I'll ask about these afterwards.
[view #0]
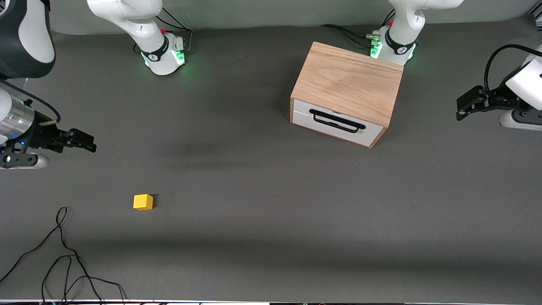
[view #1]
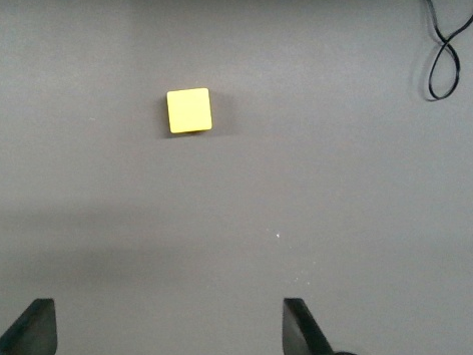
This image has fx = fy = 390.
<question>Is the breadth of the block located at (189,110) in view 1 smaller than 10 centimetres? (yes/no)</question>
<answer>Yes</answer>
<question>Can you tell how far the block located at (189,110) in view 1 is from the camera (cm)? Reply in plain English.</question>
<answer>Somewhere near 46.0 centimetres.</answer>
